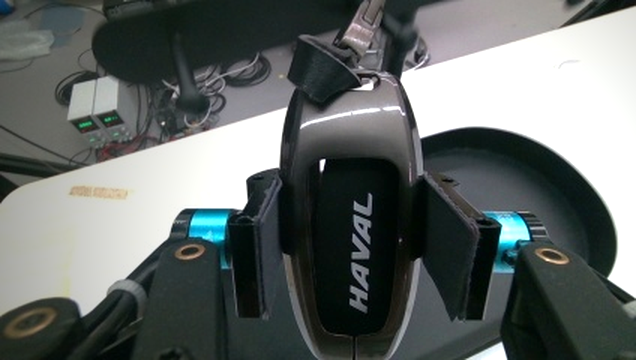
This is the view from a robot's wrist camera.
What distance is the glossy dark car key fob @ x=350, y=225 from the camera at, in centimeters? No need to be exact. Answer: 8
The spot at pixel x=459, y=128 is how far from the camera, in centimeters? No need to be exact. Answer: 28
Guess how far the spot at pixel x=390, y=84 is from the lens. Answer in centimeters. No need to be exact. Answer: 9
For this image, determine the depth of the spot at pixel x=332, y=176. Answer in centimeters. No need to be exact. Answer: 8
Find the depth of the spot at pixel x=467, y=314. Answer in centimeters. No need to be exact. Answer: 7
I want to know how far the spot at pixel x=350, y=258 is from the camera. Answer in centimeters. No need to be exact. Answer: 8
